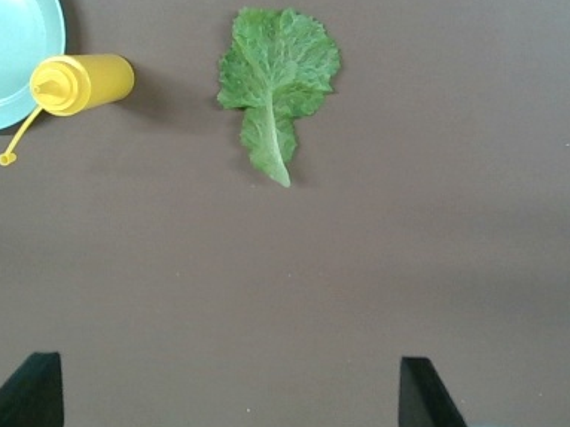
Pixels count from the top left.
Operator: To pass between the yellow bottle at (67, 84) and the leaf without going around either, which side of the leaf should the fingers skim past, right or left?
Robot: left
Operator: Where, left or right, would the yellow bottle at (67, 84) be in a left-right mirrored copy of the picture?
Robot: right
